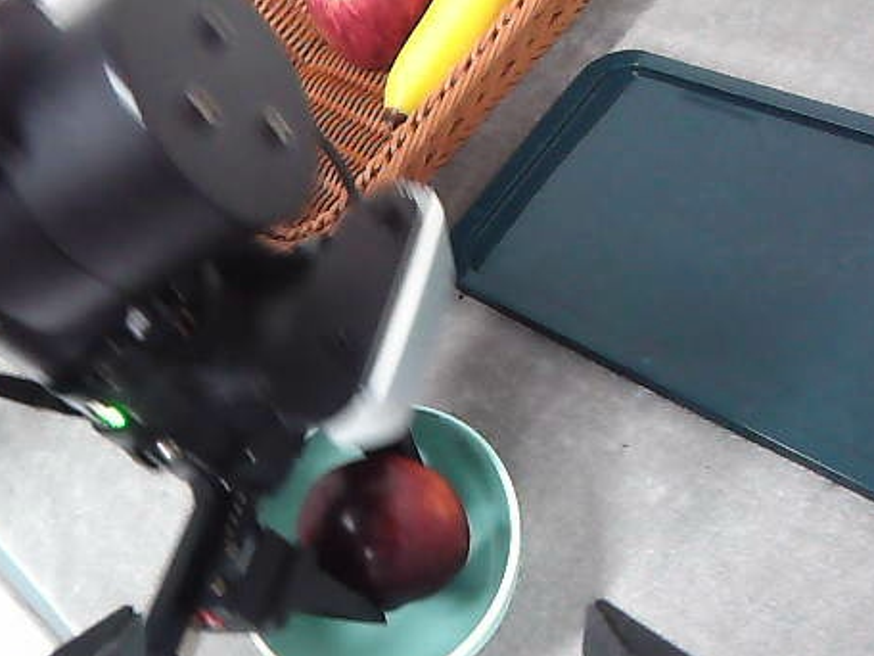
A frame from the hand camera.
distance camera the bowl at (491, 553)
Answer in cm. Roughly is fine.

34 cm.

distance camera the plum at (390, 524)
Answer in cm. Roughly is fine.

31 cm.

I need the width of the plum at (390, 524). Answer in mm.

62 mm.

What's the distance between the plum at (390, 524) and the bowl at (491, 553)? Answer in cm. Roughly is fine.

5 cm.

